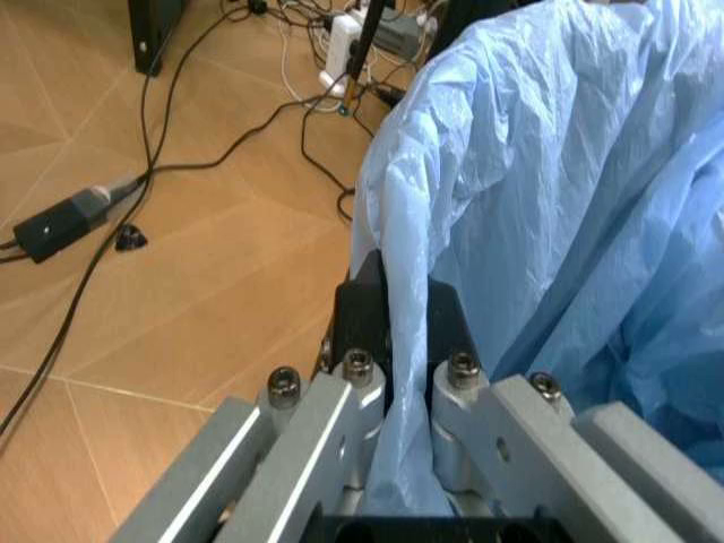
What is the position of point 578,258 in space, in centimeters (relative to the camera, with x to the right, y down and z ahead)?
(9.2, -0.5, 15.4)

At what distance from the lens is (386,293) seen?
10.3 cm

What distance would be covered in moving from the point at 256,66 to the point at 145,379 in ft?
2.668

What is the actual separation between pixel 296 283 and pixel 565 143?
660mm

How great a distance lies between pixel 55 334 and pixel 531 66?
714mm

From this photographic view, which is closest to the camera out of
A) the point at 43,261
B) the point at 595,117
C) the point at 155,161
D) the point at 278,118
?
the point at 595,117

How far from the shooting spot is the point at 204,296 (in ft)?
2.228

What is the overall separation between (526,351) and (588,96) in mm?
82

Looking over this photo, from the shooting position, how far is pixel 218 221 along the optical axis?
2.558 feet

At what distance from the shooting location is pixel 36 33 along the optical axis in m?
0.907

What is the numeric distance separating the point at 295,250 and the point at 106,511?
0.464m

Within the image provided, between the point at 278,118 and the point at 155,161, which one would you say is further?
the point at 278,118

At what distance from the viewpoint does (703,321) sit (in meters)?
0.135

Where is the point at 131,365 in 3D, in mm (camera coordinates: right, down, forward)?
(-367, 109, 581)

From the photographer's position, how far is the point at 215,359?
0.627 meters

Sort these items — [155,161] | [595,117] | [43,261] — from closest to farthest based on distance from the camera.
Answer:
[595,117] → [43,261] → [155,161]

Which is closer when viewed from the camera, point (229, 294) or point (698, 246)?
point (698, 246)

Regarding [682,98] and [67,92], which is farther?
[67,92]

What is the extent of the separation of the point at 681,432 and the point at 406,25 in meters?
1.503

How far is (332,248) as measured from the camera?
32.82 inches

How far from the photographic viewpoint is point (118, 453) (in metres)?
0.518

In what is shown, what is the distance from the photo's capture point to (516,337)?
0.157 meters

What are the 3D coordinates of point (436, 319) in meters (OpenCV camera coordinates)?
(0.020, 0.009, 0.098)
